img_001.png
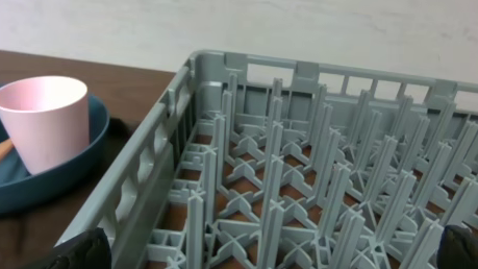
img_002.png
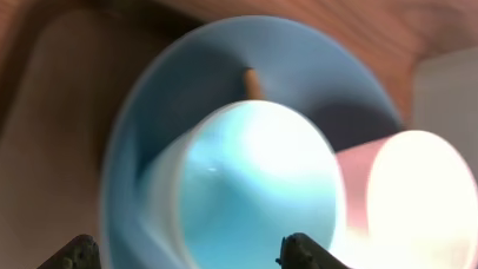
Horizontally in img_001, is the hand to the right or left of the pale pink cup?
right
